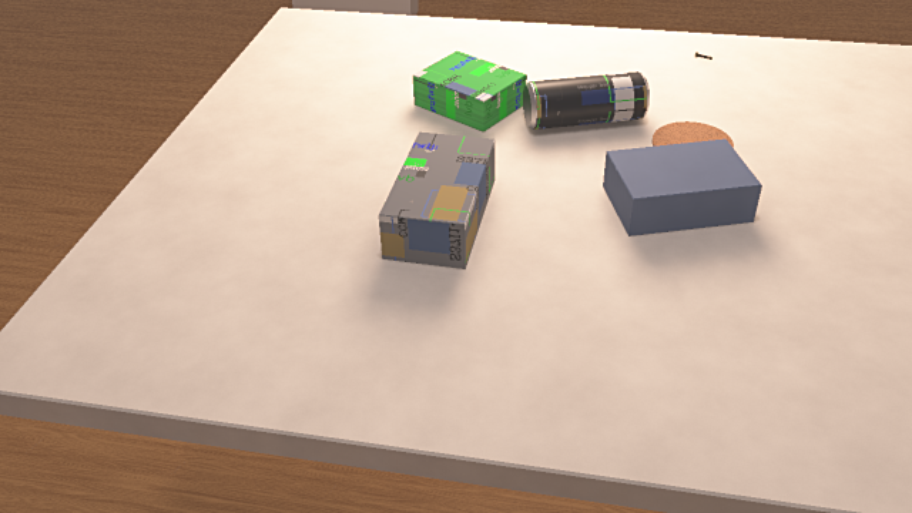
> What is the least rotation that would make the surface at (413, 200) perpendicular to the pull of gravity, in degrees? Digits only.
0
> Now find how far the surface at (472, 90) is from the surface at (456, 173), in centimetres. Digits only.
18.7
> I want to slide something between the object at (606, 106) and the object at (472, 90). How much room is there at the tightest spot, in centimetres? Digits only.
1.3
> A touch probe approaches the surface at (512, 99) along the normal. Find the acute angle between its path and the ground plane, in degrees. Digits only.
0
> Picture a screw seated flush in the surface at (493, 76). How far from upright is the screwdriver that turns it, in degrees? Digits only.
0
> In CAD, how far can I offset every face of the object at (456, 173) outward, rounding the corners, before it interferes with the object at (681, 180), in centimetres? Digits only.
11.0
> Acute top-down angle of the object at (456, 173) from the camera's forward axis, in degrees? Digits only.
13
